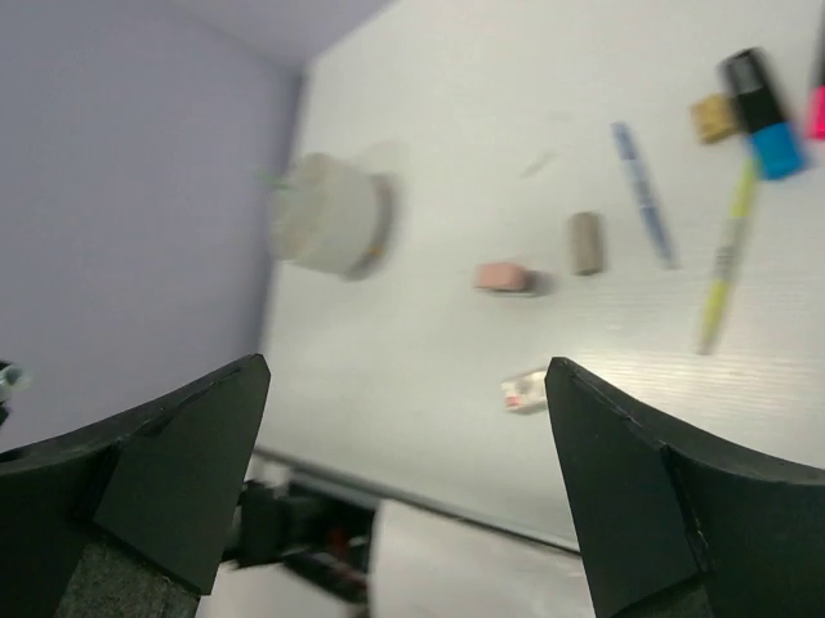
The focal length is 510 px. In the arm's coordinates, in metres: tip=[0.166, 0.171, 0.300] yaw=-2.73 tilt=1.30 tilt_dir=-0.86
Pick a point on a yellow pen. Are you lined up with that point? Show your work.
Yellow pen: at (728, 254)
Going straight down, the gripper lands at: (732, 421)
Offset right in the image ≈ 0.016 m
Offset up in the image ≈ 0.115 m
Image right, in the arm's axes = (cos(yaw), sin(yaw)) = (cos(-2.73), sin(-2.73)) = (-0.916, -0.400)
Image up, in the arm's axes = (-sin(yaw), cos(yaw)) = (0.400, -0.916)
Move = offset right × image right + offset up × image up = 0.016 × (-0.916, -0.400) + 0.115 × (0.400, -0.916) = (0.031, -0.112) m
Goal = tip + move = (0.166, 0.171) + (0.031, -0.112) = (0.197, 0.059) m
Length of the move = √(0.031² + (-0.112)²) = 0.116 m
Lined up (within 0.02 m)? 0.116 ≥ 0.02, so no
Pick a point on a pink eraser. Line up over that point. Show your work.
Pink eraser: at (505, 276)
Going straight down, the gripper lands at: (732, 421)
Offset right in the image ≈ -0.150 m
Offset up in the image ≈ 0.133 m
Image right, in the arm's axes = (cos(yaw), sin(yaw)) = (cos(-2.73), sin(-2.73)) = (-0.916, -0.400)
Image up, in the arm's axes = (-sin(yaw), cos(yaw)) = (0.400, -0.916)
Move = offset right × image right + offset up × image up = -0.150 × (-0.916, -0.400) + 0.133 × (0.400, -0.916) = (0.191, -0.062) m
Goal = tip + move = (0.166, 0.171) + (0.191, -0.062) = (0.357, 0.109) m
Length of the move = √(0.191² + (-0.062)²) = 0.201 m
Already lined up (within 0.02 m)? 0.201 ≥ 0.02, so no
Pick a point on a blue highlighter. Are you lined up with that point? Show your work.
Blue highlighter: at (757, 108)
Going straight down, the gripper lands at: (732, 421)
Offset right in the image ≈ 0.053 m
Offset up in the image ≈ 0.211 m
Image right, in the arm's axes = (cos(yaw), sin(yaw)) = (cos(-2.73), sin(-2.73)) = (-0.916, -0.400)
Image up, in the arm's axes = (-sin(yaw), cos(yaw)) = (0.400, -0.916)
Move = offset right × image right + offset up × image up = 0.053 × (-0.916, -0.400) + 0.211 × (0.400, -0.916) = (0.036, -0.214) m
Goal = tip + move = (0.166, 0.171) + (0.036, -0.214) = (0.202, -0.043) m
Length of the move = √(0.036² + (-0.214)²) = 0.217 m
Lined up (within 0.02 m)? 0.217 ≥ 0.02, so no
